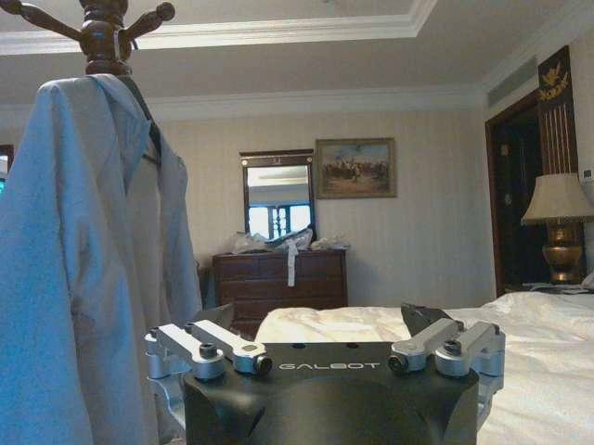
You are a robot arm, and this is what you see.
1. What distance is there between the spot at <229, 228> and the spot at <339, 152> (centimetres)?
About 136.6cm, straight-line.
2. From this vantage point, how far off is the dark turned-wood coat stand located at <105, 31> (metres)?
That's 0.673m.
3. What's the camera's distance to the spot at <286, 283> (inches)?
I'd say 127.0in.
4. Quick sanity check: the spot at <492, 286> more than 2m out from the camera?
yes
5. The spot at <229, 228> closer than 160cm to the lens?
no
